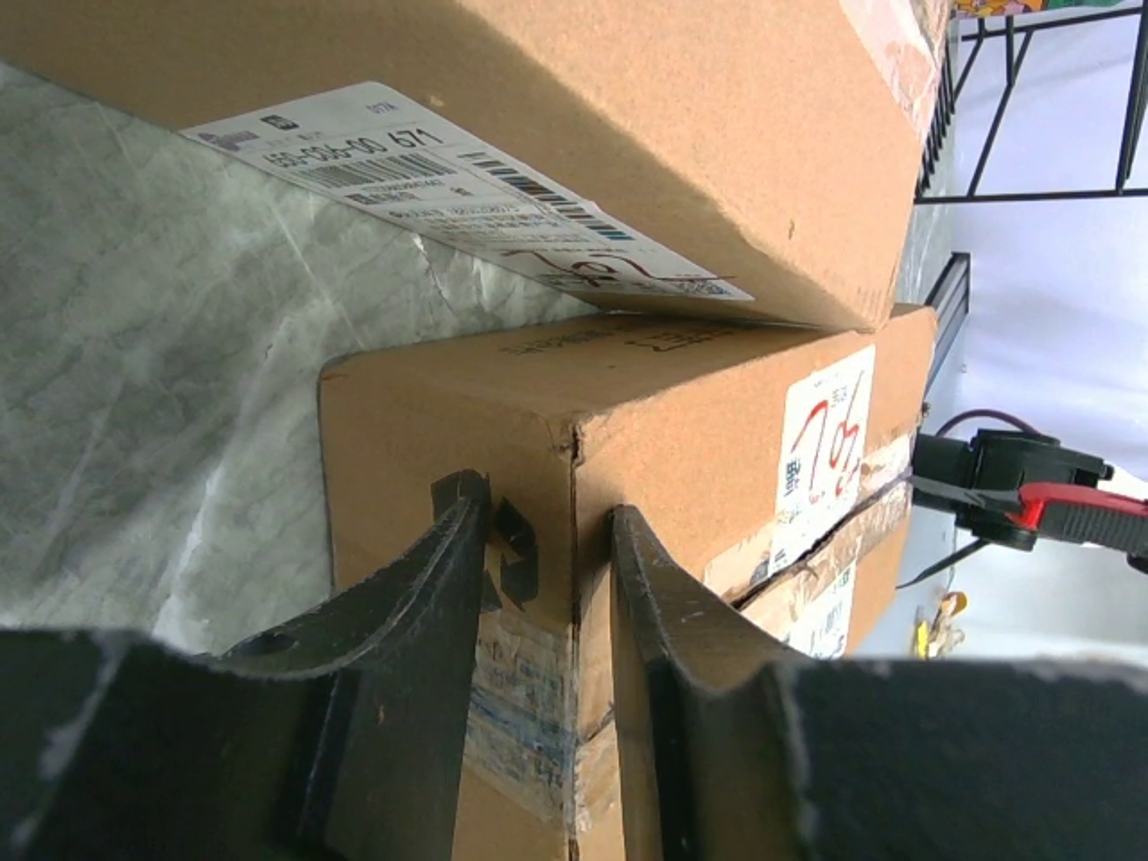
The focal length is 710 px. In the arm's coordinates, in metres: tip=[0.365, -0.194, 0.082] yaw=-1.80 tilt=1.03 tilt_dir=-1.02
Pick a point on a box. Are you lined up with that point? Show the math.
Box: pixel (700, 160)
Where the gripper would land if it went straight down: (346, 455)
Offset right in the image ≈ 0.008 m
Offset up in the image ≈ 0.070 m
Image right, in the arm's axes = (cos(yaw), sin(yaw)) = (cos(-1.80), sin(-1.80)) = (-0.227, -0.974)
Image up, in the arm's axes = (-sin(yaw), cos(yaw)) = (0.974, -0.227)
Move = offset right × image right + offset up × image up = 0.008 × (-0.227, -0.974) + 0.070 × (0.974, -0.227) = (0.066, -0.024) m
Target = tip + move = (0.365, -0.194) + (0.066, -0.024) = (0.431, -0.218) m
Distance to move = √(0.066² + (-0.024)²) = 0.070 m
Lined up (within 0.02 m)? 0.070 ≥ 0.02, so no
